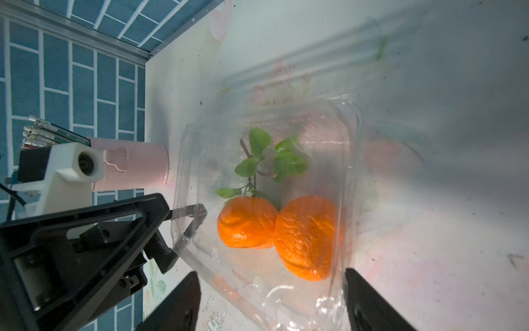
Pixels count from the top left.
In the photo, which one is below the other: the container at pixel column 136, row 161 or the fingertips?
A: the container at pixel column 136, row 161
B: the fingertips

B

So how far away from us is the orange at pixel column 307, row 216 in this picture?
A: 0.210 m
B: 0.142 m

B

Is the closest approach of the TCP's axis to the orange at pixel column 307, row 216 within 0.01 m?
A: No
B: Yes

A

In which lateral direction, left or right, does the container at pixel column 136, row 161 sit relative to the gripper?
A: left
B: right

A

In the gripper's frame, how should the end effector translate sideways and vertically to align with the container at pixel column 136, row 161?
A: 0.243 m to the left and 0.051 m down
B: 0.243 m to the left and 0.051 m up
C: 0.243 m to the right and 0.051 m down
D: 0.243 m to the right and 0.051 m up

A

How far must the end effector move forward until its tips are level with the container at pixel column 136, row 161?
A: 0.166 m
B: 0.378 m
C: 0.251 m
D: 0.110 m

C

